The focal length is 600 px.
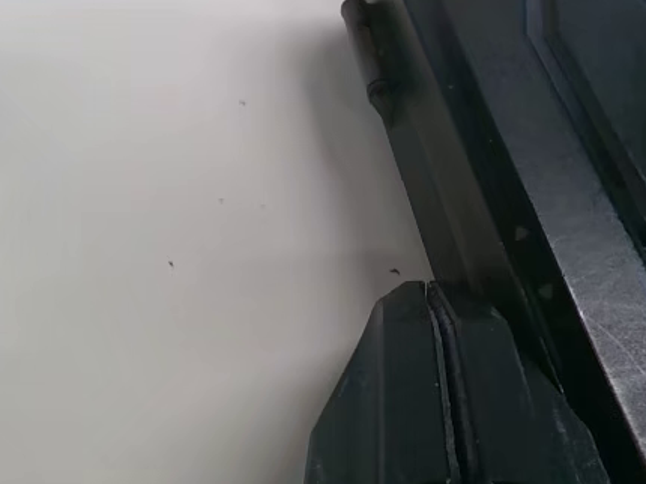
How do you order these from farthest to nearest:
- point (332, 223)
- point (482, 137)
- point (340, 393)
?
point (332, 223) > point (482, 137) > point (340, 393)

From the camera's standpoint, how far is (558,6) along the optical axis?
0.360ft

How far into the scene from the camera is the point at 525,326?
76 mm

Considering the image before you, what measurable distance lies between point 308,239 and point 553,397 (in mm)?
59

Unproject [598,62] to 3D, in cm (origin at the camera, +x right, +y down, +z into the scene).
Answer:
(4.8, -3.2, 10.1)

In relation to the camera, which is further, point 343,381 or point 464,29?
point 464,29

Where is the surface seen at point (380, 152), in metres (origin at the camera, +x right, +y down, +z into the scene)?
(0.012, -0.019, 0.127)

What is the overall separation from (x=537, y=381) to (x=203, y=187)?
0.074 metres

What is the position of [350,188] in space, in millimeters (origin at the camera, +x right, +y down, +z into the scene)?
(6, -11, 121)

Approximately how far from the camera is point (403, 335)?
0.072 m

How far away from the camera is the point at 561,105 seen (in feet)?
0.307

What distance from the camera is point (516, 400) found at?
0.062 meters

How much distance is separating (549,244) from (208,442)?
2.24 inches

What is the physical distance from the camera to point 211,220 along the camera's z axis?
0.113 metres

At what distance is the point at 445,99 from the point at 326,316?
0.137ft

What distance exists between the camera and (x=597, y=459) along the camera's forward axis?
59mm

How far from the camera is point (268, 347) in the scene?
10.0 centimetres

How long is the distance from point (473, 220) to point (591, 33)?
0.153 ft

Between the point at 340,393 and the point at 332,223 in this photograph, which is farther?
the point at 332,223

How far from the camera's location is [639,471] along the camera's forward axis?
6.3 centimetres

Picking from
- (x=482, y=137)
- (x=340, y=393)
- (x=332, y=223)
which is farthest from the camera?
(x=332, y=223)

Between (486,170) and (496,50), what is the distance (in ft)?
0.086

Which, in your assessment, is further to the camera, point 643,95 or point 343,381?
point 643,95
